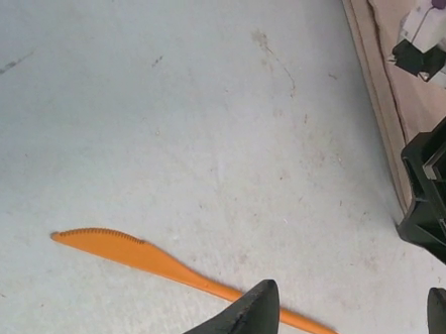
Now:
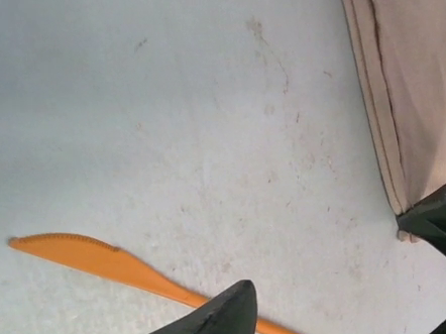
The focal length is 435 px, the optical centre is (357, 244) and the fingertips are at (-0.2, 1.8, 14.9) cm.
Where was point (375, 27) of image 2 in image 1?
[376, 28]
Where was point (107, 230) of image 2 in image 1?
[133, 225]
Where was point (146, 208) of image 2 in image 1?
[168, 205]
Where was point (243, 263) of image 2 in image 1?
[259, 255]
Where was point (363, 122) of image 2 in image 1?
[370, 119]
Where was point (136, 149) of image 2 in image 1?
[156, 153]
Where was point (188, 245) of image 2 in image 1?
[207, 238]
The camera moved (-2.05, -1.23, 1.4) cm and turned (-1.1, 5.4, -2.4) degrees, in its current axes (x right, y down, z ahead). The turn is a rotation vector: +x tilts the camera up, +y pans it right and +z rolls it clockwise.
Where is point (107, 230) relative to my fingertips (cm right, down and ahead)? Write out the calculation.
Same point in image 1: (133, 225)
Lens distortion: small
Without the rotation = (133, 225) rotated by (1.1, -5.4, 2.4) degrees = (79, 205)
Parallax in x = 79 - 107 = -28 px
Pixels from centre = 79 - 357 = -278 px
Depth = (focal length * move right - pixels from centre * move ahead) / parallax = (435 * (-2.05) - (-278) * 1.4) / (-28) = (-891.75 - (-389.2)) / (-28) = -502.55 / (-28) = 17.9 cm
Right of the camera = (x - centre x) * depth / focal length = (107 - 357) * 17.9 / 435 = -10.3 cm
Down from the camera = (y - centre y) * depth / focal length = (230 - 244) * 17.9 / 435 = -0.6 cm
Offset = (right, down, depth) - fingertips = (-10.3, -0.6, 17.9) - (-0.2, 1.8, 14.9) = (-10.1, -2.4, 3.0) cm
If I closed now, would that point be between the fingertips? no
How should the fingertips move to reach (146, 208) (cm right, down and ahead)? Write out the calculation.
Same point in image 1: (168, 205)
Lens distortion: small
Without the rotation = (168, 205) rotated by (1.1, -5.4, 2.4) degrees = (119, 185)
Parallax in x = 119 - 146 = -27 px
Pixels from centre = 119 - 357 = -238 px
Depth = (focal length * move right - pixels from centre * move ahead) / parallax = (435 * (-2.05) - (-238) * 1.4) / (-27) = (-891.75 - (-333.2)) / (-27) = -558.55 / (-27) = 20.7 cm
Right of the camera = (x - centre x) * depth / focal length = (146 - 357) * 20.7 / 435 = -10.0 cm
Down from the camera = (y - centre y) * depth / focal length = (208 - 244) * 20.7 / 435 = -1.7 cm
Offset = (right, down, depth) - fingertips = (-10.0, -1.7, 20.7) - (-0.2, 1.8, 14.9) = (-9.8, -3.5, 5.8) cm
If I closed now, would that point be between the fingertips? no
